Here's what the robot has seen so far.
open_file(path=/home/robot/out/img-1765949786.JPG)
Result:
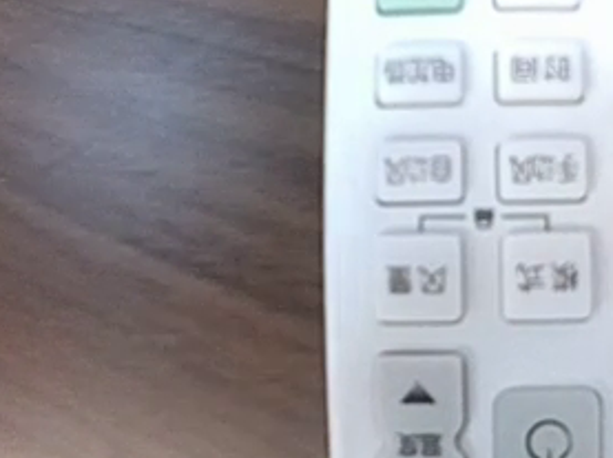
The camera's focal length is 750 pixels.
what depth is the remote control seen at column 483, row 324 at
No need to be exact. 3 inches
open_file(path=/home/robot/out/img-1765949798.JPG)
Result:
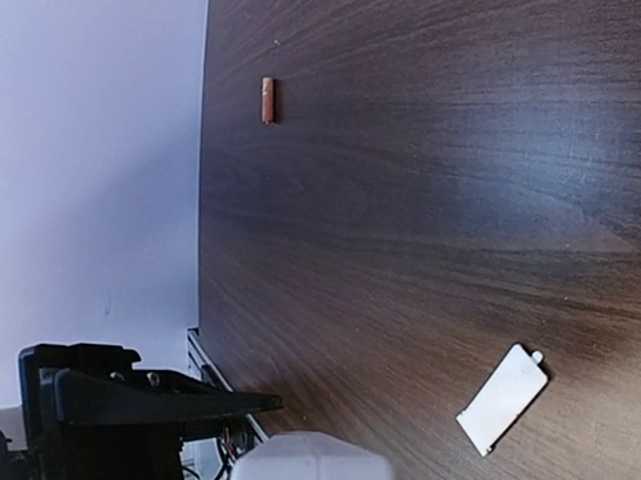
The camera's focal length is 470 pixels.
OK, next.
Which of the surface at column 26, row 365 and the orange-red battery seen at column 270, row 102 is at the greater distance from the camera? The orange-red battery seen at column 270, row 102
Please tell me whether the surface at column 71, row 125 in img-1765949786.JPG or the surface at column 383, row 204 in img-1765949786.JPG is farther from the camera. The surface at column 71, row 125 in img-1765949786.JPG
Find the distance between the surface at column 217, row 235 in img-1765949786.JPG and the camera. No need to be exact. 5 inches
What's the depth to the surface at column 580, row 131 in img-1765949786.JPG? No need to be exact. 3 inches
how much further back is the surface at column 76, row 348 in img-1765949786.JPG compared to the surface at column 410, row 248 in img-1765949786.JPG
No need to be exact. 2 inches
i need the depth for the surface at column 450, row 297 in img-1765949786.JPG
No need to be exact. 3 inches
